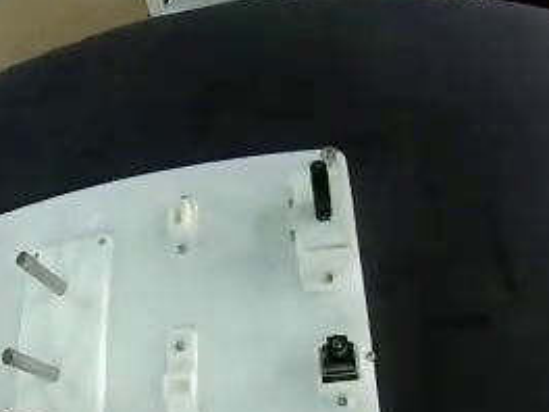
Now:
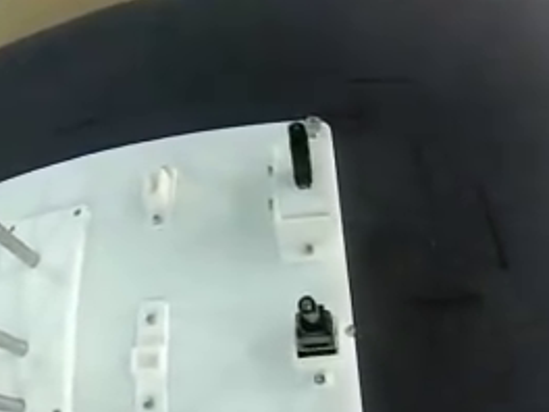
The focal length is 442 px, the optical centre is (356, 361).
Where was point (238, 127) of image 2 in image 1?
[256, 157]
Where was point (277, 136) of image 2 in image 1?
[297, 169]
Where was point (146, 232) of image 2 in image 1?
[171, 260]
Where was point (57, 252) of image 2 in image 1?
[83, 280]
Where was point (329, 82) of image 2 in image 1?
[342, 110]
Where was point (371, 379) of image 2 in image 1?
[388, 399]
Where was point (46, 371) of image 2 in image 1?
[79, 396]
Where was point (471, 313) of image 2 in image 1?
[481, 334]
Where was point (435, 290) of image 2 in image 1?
[448, 314]
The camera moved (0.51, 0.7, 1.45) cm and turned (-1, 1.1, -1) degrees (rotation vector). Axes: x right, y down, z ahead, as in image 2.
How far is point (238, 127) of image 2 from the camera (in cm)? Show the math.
In image 1: (256, 157)
Lens distortion: too large to triangulate
Depth by eye ≈ 22.3 cm
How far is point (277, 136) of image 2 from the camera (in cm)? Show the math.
In image 1: (297, 169)
Lens distortion: too large to triangulate
Depth by eye ≈ 22.2 cm
